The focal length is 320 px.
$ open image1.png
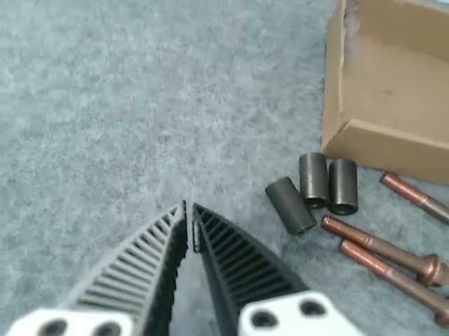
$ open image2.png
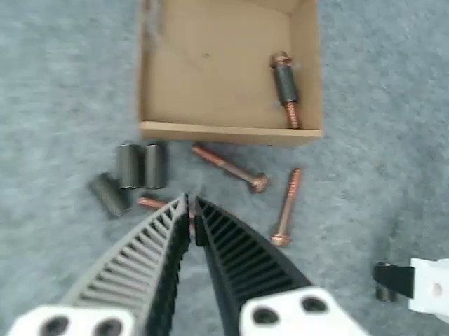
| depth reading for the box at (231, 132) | 236 millimeters. |
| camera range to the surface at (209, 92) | 276 millimeters. |
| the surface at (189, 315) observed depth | 244 millimeters. |
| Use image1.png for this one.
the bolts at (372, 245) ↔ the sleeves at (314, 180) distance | 48 millimeters. |
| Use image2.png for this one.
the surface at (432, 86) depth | 380 millimeters. |
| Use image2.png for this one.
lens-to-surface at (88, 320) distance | 71 millimeters. |
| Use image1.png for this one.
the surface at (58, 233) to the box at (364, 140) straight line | 184 millimeters. |
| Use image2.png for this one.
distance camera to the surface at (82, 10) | 253 millimeters. |
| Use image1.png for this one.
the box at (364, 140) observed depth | 193 millimeters. |
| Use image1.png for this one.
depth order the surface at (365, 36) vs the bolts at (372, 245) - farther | The surface at (365, 36). |
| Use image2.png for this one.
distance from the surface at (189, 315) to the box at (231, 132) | 143 millimeters. |
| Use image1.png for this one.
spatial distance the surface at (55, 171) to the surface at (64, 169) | 5 millimeters. |
